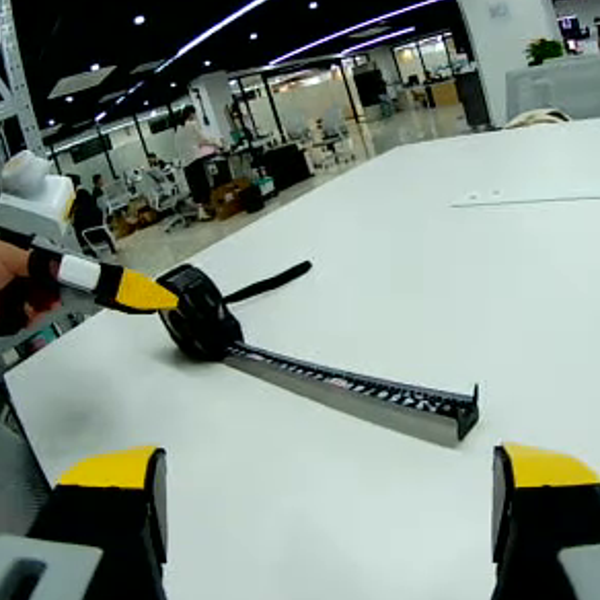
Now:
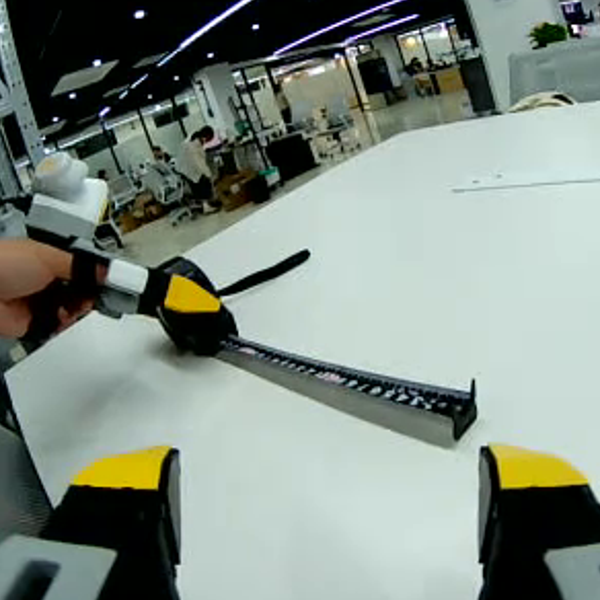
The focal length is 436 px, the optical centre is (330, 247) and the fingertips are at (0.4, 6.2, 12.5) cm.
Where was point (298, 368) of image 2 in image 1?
[306, 374]
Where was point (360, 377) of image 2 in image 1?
[367, 382]
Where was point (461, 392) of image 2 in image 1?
[464, 396]
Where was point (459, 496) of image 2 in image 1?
[462, 497]
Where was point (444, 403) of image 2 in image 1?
[448, 406]
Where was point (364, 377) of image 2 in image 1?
[371, 382]
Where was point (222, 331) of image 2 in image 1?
[229, 338]
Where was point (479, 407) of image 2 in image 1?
[481, 410]
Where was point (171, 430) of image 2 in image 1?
[172, 432]
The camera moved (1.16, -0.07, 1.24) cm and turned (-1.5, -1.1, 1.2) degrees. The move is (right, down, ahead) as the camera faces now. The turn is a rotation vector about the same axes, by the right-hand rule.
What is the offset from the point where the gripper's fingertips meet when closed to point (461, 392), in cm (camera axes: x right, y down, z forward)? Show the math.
Match in image 1: (464, 396)
Lens distortion: too large to triangulate
Depth ≈ 21.4 cm
Right of the camera ≈ 6.9 cm
Down from the camera ≈ 7.6 cm
From the fingertips = (right, down, depth) - fingertips = (6.9, 7.6, 21.4) - (0.4, 6.2, 12.5) = (6.5, 1.4, 8.9) cm
If I closed now, would that point be between the fingertips? no
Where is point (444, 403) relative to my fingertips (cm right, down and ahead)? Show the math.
Match in image 1: (448, 406)
Lens distortion: too large to triangulate
Depth ≈ 21.2 cm
Right of the camera ≈ 6.0 cm
Down from the camera ≈ 8.2 cm
From the fingertips = (right, down, depth) - fingertips = (6.0, 8.2, 21.2) - (0.4, 6.2, 12.5) = (5.6, 2.0, 8.7) cm
If I closed now, would that point be between the fingertips? no
